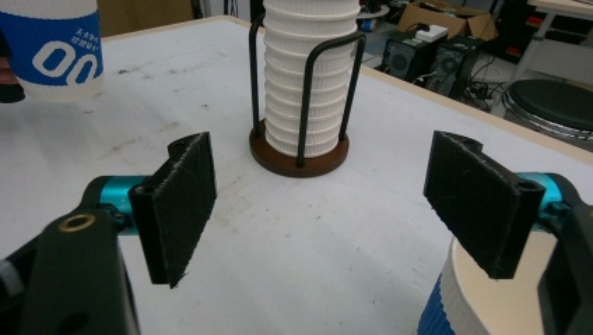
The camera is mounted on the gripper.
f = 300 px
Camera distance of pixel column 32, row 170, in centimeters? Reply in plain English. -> Depth: 28.3 cm.
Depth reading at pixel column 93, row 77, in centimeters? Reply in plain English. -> It's about 24.7 cm away.
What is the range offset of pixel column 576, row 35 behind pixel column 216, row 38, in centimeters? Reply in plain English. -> 123.1 cm.
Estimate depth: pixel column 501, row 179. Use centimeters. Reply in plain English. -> The camera is 7.5 cm from pixel column 501, row 179.
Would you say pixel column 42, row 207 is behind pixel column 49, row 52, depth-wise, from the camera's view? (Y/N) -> Y
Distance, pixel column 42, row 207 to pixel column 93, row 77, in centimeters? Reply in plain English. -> Close to 11.7 cm.
